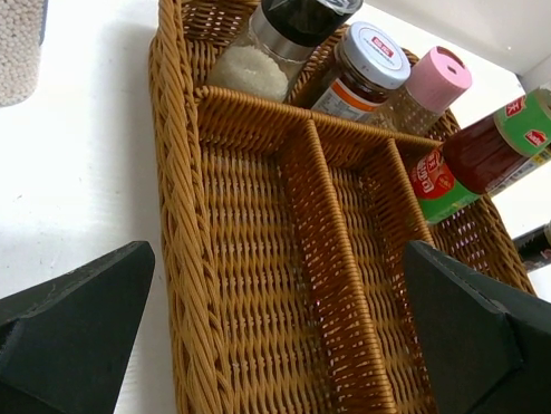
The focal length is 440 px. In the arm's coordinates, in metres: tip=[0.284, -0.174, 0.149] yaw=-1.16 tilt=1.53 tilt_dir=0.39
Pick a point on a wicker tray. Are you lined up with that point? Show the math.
Wicker tray: at (291, 213)
Spot straight below the gripper: (196, 321)
Gap right in the image ≈ 0.078 m
Gap up in the image ≈ 0.116 m
Image right, in the arm's axes = (cos(yaw), sin(yaw)) = (cos(-1.16), sin(-1.16)) = (0.399, -0.917)
Image up, in the arm's axes = (-sin(yaw), cos(yaw)) = (0.917, 0.399)
Move = gap right × image right + gap up × image up = 0.078 × (0.399, -0.917) + 0.116 × (0.917, 0.399) = (0.137, -0.025) m
Goal = tip + move = (0.284, -0.174) + (0.137, -0.025) = (0.421, -0.199) m
Distance to move = √(0.137² + (-0.025)²) = 0.139 m
Lined up (within 0.02 m)? 0.139 ≥ 0.02, so no
